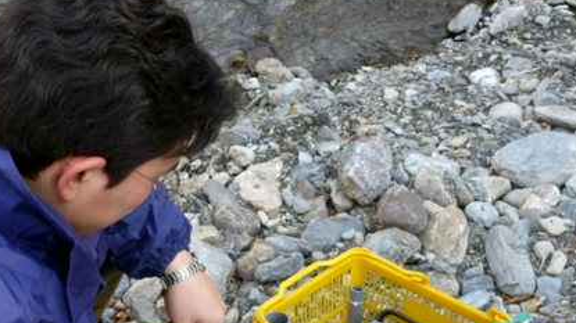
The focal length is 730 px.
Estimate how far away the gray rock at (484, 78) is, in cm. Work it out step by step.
Edge pixels: (468, 77), (499, 77)
Real size ≈ 15.4 cm
Size in pixels = 499 - 468 = 31 px
Depth = focal length · real size / size in pixels = 730 · 15.4 / 31 = 362.6 cm
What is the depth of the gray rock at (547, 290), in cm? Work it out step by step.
Edge pixels: (549, 275), (549, 303)
Real size ≈ 8.7 cm
Size in pixels = 303 - 275 = 28 px
Depth = focal length · real size / size in pixels = 730 · 8.7 / 28 = 226.8 cm
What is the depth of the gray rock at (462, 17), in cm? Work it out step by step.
Edge pixels: (479, 5), (452, 34)
Real size ≈ 25.1 cm
Size in pixels = √((479 - 452)² + (34 - 5)²) = 40 px
Depth = focal length · real size / size in pixels = 730 · 25.1 / 40 = 458.1 cm
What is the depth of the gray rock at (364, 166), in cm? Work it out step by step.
Edge pixels: (364, 137), (364, 205)
Real size ≈ 25.9 cm
Size in pixels = 205 - 137 = 68 px
Depth = focal length · real size / size in pixels = 730 · 25.9 / 68 = 278.0 cm
